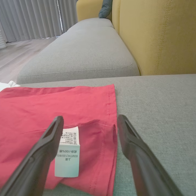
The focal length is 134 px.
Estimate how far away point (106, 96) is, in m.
0.28
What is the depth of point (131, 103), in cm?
25.8
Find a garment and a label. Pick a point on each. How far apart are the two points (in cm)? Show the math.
Garment: at (23, 122), depth ≈ 24.4 cm
Label: at (67, 152), depth ≈ 14.4 cm
Offset across the image ≈ 10.0 cm
Depth offset = 24.4 − 14.4 = 10.0 cm
Distance = √(offset across the image² + depth offset²) = √(10.0² + 10.0²) = 14.1 cm
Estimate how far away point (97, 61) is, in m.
0.57
